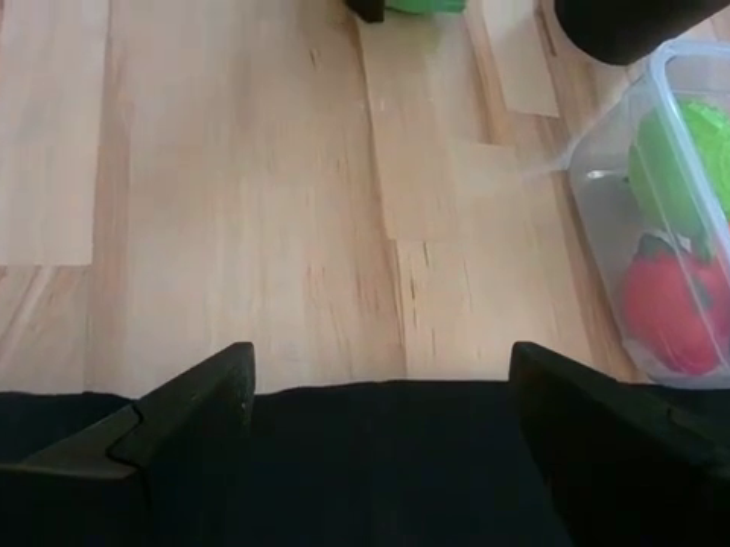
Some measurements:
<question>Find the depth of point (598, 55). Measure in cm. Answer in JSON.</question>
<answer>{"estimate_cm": 35.7}</answer>
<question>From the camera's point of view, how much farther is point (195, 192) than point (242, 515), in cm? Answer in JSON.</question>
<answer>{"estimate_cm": 4.9}</answer>
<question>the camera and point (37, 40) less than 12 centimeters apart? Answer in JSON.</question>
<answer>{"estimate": false}</answer>
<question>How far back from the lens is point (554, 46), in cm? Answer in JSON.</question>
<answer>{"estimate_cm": 35.1}</answer>
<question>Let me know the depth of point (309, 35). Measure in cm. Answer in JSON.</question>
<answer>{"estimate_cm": 28.6}</answer>
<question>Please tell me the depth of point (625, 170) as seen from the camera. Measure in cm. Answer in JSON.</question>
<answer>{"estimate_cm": 25.6}</answer>
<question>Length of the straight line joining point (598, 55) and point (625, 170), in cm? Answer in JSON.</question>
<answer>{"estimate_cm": 14.8}</answer>
